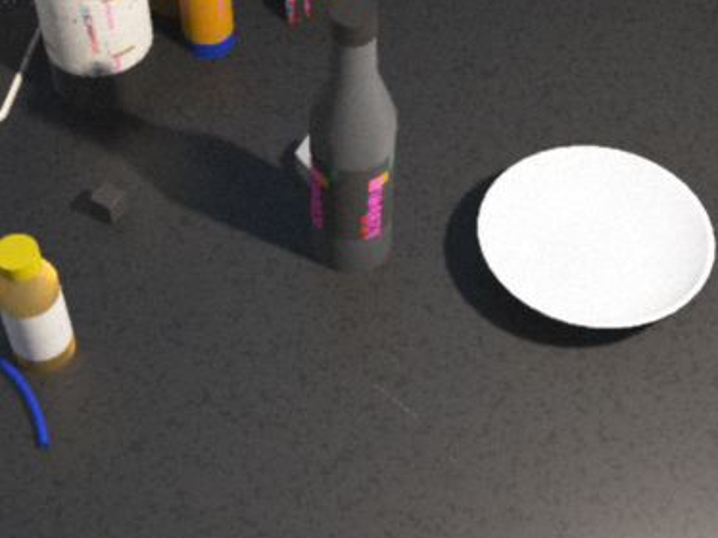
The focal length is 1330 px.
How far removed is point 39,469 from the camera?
2.940ft

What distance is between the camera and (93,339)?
96.3 cm

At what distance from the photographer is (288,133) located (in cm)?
109.0

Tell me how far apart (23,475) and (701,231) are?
0.513 metres

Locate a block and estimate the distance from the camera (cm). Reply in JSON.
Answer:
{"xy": [108, 202], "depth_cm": 101.6}

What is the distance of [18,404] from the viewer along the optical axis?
0.928 meters

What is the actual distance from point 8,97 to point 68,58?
0.076m

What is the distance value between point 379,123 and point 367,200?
6.9 centimetres

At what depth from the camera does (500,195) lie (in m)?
1.006

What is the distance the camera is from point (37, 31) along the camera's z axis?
115.2 centimetres

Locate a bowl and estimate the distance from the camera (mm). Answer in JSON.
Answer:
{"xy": [596, 237], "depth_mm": 1021}

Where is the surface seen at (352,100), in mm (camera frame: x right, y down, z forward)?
(-4, -110, 875)

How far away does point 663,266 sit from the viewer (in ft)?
3.272

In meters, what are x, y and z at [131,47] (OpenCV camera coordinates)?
(-0.183, -0.178, 1.067)

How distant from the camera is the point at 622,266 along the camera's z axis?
1.004 meters
